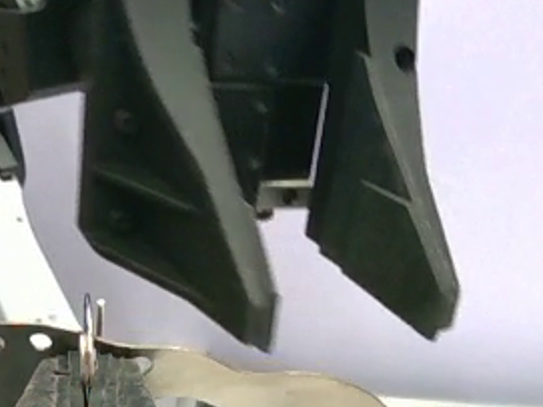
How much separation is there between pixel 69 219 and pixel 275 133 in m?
0.536

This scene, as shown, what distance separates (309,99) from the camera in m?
0.263

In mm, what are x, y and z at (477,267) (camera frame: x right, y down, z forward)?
(186, 61, 763)

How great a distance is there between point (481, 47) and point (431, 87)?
48 mm

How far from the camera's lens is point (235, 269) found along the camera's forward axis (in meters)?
0.186

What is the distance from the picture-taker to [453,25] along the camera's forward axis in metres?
0.679

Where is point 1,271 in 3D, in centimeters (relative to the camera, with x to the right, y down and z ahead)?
(-18.3, 4.6, 51.0)

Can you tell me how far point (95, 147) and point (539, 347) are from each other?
66.1 cm

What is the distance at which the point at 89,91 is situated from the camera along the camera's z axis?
0.224 meters

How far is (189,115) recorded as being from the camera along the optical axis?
0.203m

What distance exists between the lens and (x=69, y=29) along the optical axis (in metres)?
0.339

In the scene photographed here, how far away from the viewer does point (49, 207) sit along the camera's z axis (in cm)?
75.4

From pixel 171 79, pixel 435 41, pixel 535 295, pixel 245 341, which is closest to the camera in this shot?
pixel 245 341

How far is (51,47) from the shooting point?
33.9cm

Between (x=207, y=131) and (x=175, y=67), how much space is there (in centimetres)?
2.0

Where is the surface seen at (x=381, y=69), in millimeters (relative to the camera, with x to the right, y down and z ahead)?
(30, -38, 238)

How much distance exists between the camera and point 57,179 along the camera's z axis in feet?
2.435

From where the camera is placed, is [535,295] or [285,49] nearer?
[285,49]

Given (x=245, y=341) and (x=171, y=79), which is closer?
(x=245, y=341)

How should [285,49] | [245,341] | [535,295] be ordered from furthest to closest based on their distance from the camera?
[535,295], [285,49], [245,341]

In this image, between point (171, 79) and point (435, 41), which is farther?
point (435, 41)

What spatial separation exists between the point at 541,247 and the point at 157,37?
61.3cm

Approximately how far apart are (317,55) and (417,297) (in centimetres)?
8.8
